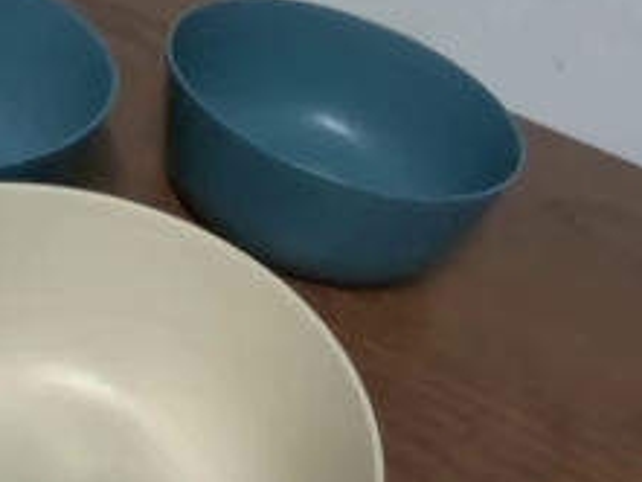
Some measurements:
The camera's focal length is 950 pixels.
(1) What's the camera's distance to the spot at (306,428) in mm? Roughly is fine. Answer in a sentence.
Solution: Its depth is about 275 mm.
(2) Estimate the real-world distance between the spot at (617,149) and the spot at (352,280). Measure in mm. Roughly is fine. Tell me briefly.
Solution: Straight line: 279 mm.
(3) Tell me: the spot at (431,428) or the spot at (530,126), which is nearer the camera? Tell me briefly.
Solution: Looks like the spot at (431,428).
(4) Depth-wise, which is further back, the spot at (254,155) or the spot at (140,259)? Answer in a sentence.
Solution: I think the spot at (254,155).
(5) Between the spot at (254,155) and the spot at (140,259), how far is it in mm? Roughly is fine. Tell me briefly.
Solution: Roughly 74 mm.
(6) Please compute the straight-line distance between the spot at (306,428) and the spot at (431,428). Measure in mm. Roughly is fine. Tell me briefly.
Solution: Straight line: 98 mm.
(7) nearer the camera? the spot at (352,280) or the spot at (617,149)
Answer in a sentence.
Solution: That's the spot at (352,280).
